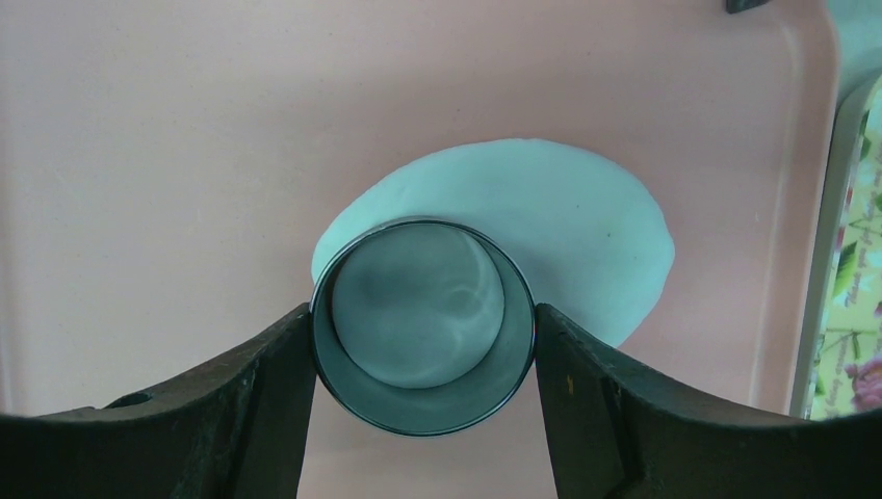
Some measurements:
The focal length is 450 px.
Given the gripper's current pointing direction, how far ahead of the fingertips is the round white dumpling wrapper located at (568,212) in cm? -> 2.7 cm
Given the gripper's current pointing direction, how far ahead of the fingertips is the dough located at (417,301) in cm? -> 0.9 cm
What's the lateral misalignment of the round white dumpling wrapper located at (568,212) relative to the jaws in cm? -> right by 4.7 cm
What's the lateral misalignment of the dough located at (417,301) relative to the jaws in cm? -> left by 0.4 cm
